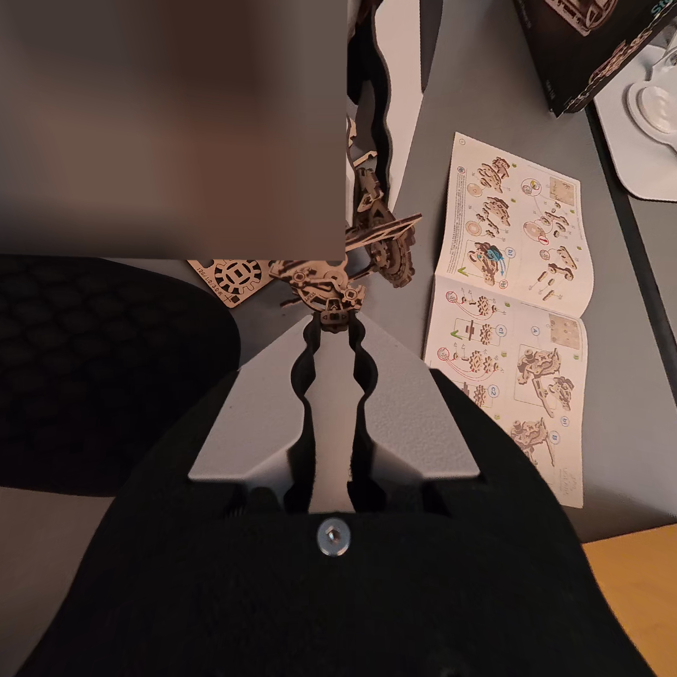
distance to pixel x=539, y=205 minus distance to pixel x=292, y=310 = 0.07m.
distance to pixel x=488, y=50 minus distance to pixel x=193, y=659 = 0.26m.
3D dist pixel x=671, y=459 to pixel x=487, y=335 = 0.19m.
pixel x=671, y=459 distance to camera = 0.24m.
pixel x=617, y=332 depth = 0.26m.
line length pixel x=292, y=310 to pixel x=193, y=659 = 0.18m.
Distance (pixel x=617, y=332, pixel x=539, y=205) = 0.14m.
